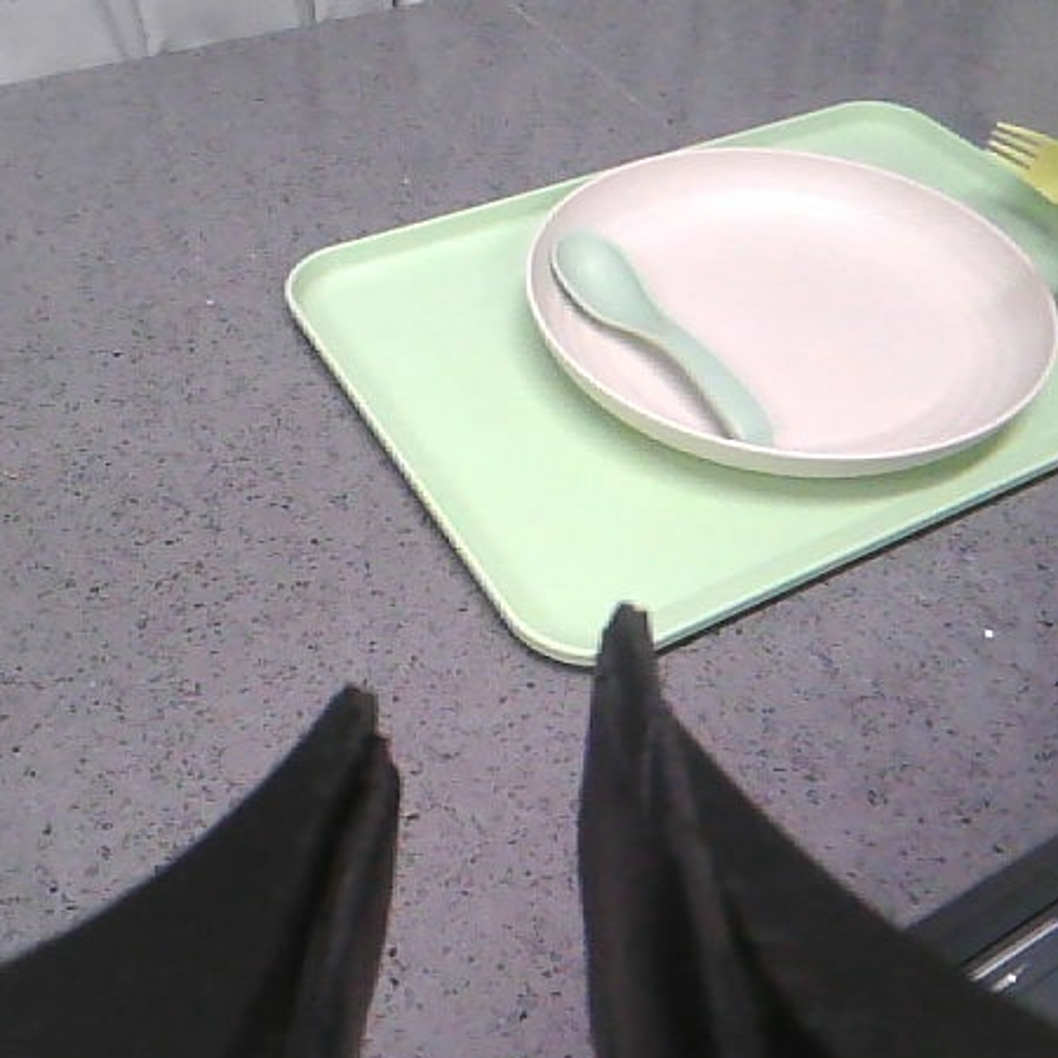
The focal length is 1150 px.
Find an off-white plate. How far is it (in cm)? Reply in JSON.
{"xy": [887, 323], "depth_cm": 52.2}
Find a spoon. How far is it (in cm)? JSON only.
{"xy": [593, 271], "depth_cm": 52.1}
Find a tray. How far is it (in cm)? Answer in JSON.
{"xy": [572, 516], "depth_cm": 43.7}
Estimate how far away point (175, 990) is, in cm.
6.6
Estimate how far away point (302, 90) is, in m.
0.68
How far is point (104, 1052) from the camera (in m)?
0.06
